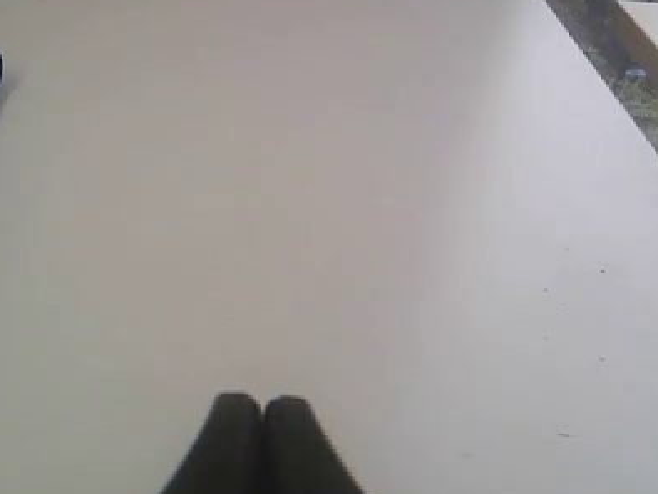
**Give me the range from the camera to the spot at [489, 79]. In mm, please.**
About 565 mm.

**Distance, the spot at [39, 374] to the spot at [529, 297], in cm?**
About 21.7 cm.

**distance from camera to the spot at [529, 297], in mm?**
About 386 mm.

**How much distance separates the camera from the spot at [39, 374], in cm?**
About 31.6 cm.

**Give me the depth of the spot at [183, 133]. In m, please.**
About 0.469 m.

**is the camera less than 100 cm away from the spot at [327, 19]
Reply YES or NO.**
YES.

